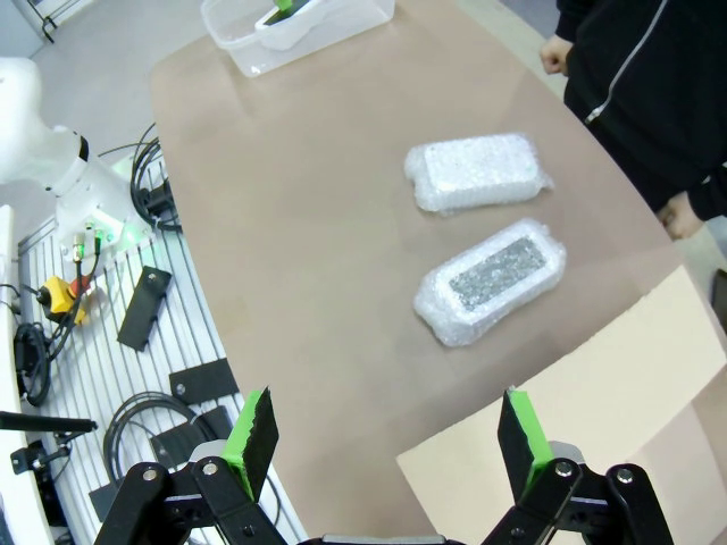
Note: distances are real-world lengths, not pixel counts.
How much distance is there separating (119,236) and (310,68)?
48.1cm

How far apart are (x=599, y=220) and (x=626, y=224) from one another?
4.4 centimetres

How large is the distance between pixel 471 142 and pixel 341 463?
0.409m

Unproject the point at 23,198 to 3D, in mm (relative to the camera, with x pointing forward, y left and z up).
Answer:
(1824, 2037, 499)

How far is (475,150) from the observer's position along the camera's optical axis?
475mm

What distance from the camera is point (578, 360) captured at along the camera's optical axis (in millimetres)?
316

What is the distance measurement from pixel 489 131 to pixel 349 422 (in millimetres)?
432

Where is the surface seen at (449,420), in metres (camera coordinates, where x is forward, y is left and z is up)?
(0.428, -0.093, -0.152)

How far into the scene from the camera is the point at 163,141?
0.609 metres

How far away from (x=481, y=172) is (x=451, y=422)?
0.952 ft

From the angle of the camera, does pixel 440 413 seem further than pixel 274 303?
No

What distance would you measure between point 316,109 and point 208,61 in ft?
0.925

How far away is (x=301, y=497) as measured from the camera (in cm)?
41.5

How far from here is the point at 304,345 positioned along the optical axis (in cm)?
47.3

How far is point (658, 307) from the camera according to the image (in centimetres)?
32.2

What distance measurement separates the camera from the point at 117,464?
0.568m

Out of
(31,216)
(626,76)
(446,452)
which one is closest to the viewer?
(446,452)

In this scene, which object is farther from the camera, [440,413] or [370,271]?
[370,271]

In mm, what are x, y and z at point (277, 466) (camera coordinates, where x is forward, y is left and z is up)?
(430, 98, -210)

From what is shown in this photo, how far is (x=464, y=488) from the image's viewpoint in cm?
29.7

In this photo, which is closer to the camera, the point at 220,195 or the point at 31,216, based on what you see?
the point at 220,195

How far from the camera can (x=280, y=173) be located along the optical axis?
1.828ft

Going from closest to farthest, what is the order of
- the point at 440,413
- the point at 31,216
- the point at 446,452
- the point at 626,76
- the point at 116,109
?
the point at 446,452 → the point at 440,413 → the point at 626,76 → the point at 31,216 → the point at 116,109
